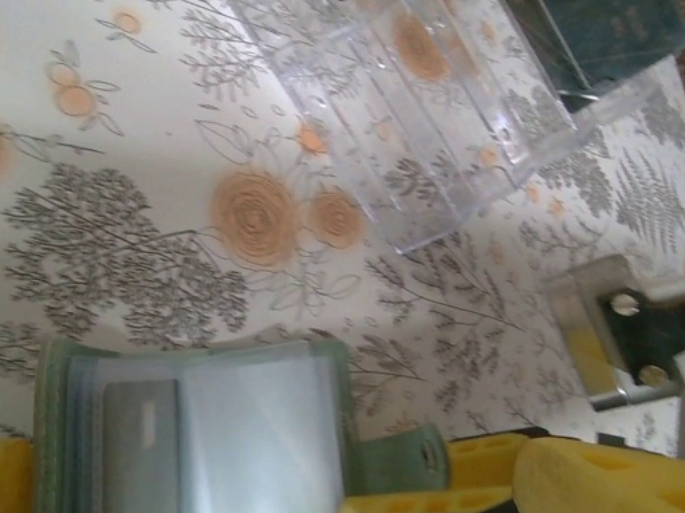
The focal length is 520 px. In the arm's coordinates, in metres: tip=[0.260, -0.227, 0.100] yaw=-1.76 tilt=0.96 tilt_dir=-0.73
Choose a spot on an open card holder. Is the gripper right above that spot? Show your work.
Open card holder: pixel (195, 469)
Where the gripper would land: (140, 456)
Error right in the image ≈ 0.017 m
Error up in the image ≈ -0.004 m
Image right, in the arm's axes = (cos(yaw), sin(yaw)) = (cos(-1.76), sin(-1.76)) = (-0.188, -0.982)
Image up, in the arm's axes = (-sin(yaw), cos(yaw)) = (0.982, -0.188)
Move = error right · image right + error up · image up = 0.017 · (-0.188, -0.982) + (-0.004) · (0.982, -0.188) = (-0.007, -0.016) m
New position = tip + move = (0.260, -0.227) + (-0.007, -0.016) = (0.253, -0.243) m
Distance to move = √((-0.007)² + (-0.016)²) = 0.017 m
Lined up (within 0.02 m)? 0.017 < 0.02, so yes
